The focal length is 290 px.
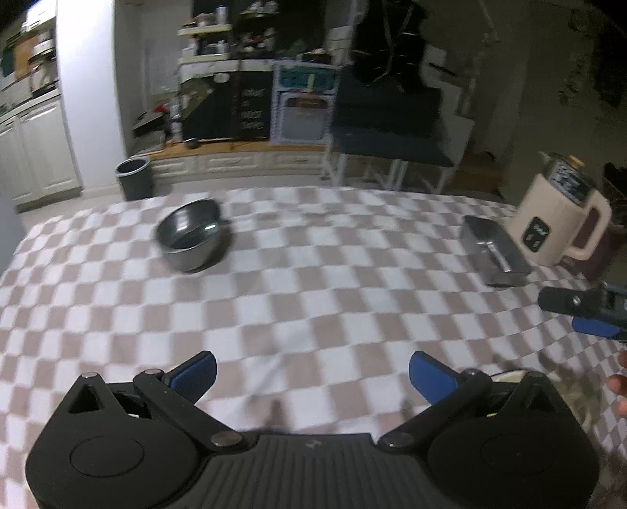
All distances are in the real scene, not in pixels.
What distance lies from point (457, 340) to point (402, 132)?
1866 millimetres

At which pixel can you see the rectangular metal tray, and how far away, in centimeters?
(495, 250), 46.0 centimeters

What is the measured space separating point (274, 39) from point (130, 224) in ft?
5.735

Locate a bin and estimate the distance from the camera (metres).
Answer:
(133,182), 1.474 metres

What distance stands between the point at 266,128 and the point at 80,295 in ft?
5.790

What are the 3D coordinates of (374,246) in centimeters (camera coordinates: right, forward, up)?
(8.9, 42.0, 5.9)

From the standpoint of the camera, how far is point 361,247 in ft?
1.354

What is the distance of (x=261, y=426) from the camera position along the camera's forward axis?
23.7cm

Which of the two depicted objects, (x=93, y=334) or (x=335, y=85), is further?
(x=335, y=85)

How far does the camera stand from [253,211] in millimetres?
436

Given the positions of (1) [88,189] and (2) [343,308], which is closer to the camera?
(2) [343,308]

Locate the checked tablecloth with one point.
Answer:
(313, 274)

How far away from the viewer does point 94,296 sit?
29.5 cm

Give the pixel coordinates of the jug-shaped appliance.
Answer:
[560, 219]

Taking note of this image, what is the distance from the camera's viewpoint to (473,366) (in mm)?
303

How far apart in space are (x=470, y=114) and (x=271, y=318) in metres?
2.432

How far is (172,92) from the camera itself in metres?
1.628

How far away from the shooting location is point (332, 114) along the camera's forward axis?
1.615 m

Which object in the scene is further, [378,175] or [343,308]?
[378,175]

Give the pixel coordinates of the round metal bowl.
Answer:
(190,240)

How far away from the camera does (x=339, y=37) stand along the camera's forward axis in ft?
4.428

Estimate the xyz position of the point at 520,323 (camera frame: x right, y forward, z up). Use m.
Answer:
(0.309, 0.355, -0.056)
